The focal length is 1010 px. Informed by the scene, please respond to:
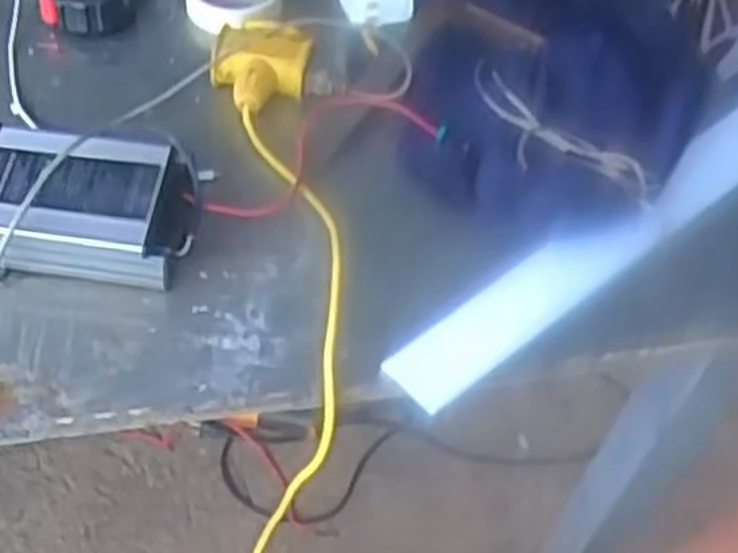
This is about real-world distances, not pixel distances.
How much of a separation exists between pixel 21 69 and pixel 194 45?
0.164m

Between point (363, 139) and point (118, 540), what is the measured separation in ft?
2.629

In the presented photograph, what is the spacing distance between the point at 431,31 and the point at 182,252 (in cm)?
31.2

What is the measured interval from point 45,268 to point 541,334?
35.9cm

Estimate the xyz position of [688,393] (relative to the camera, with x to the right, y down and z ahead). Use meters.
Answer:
(0.260, 0.098, 0.897)

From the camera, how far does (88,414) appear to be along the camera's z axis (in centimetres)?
66.2

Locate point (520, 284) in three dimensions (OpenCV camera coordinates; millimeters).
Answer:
(106, 6, 761)

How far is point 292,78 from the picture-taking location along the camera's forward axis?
0.855 metres

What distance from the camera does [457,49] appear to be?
880 millimetres

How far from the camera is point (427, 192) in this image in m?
0.820

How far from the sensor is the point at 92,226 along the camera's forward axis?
70.8 cm

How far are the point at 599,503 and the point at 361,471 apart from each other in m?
0.459

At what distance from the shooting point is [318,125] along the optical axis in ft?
2.799

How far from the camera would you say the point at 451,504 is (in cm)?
148.2

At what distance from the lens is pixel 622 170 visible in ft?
2.707

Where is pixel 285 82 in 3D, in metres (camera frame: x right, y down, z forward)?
(-0.071, -0.163, 0.854)

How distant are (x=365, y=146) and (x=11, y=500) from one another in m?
0.849

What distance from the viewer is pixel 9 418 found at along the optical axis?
0.654m
